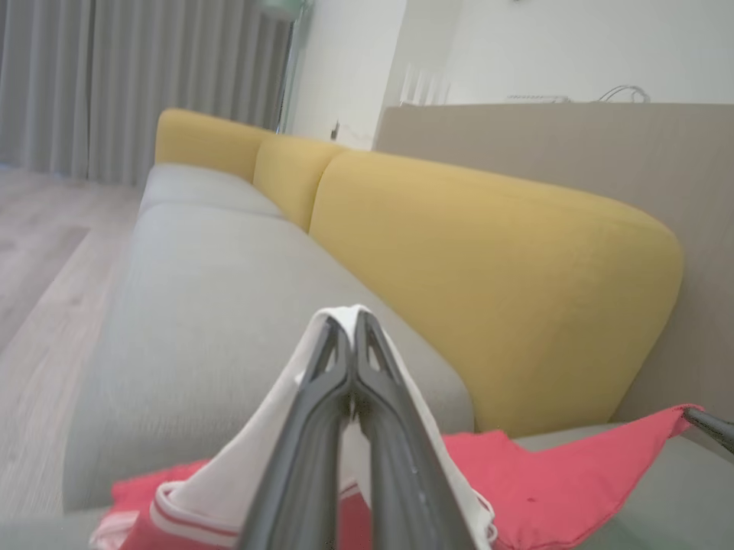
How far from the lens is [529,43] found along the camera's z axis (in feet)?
4.57

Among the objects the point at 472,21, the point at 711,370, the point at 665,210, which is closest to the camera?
the point at 711,370

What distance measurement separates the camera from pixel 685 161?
0.71 metres

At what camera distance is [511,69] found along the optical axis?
145.6 cm

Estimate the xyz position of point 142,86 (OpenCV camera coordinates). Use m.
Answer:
(-1.782, -1.503, 2.895)

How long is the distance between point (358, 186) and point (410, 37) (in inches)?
37.59

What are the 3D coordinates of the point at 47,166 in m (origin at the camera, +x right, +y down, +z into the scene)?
(-2.507, -0.855, 2.767)

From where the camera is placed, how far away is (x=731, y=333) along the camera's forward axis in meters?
0.62

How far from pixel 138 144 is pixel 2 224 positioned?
164.7 centimetres

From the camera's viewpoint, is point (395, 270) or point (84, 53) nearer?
point (395, 270)

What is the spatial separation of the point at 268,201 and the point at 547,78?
4.088ft

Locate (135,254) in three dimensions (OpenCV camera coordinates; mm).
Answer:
(-505, -45, 788)

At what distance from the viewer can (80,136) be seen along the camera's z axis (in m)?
2.80

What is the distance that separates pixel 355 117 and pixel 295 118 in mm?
1185

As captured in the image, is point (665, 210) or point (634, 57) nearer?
point (665, 210)

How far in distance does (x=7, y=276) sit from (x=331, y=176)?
1178 millimetres

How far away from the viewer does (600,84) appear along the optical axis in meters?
1.14

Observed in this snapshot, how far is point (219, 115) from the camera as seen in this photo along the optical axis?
320.3cm

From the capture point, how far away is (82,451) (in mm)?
370

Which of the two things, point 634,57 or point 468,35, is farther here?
point 468,35

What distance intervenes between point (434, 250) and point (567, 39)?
98.7 cm

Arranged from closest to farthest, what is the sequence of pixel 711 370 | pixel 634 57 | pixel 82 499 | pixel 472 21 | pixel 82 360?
pixel 82 499
pixel 711 370
pixel 82 360
pixel 634 57
pixel 472 21

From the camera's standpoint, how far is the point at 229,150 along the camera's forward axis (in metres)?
2.47
